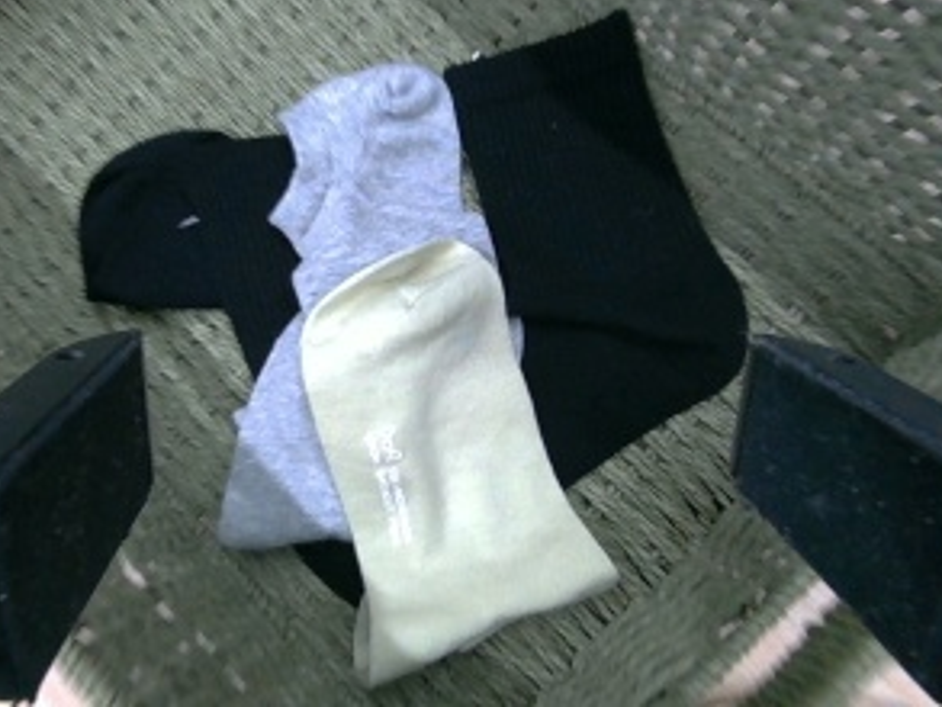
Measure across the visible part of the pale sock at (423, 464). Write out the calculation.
Real span: about 12.1 cm
Edges: (350, 280), (489, 630)
Apparent span = sqrt((489 - 350)^2 + (630 - 280)^2) = 377 px
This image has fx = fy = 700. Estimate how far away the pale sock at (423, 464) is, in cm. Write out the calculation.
Distance from the camera = focal length * real span / apparent span = 700 * 12.1 / 377 = 22.5 cm
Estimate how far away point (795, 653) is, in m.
0.166
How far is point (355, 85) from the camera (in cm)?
26.5
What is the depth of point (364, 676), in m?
0.228
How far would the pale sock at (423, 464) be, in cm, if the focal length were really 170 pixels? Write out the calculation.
Distance from the camera = focal length * real span / apparent span = 170 * 12.1 / 377 = 5.5 cm
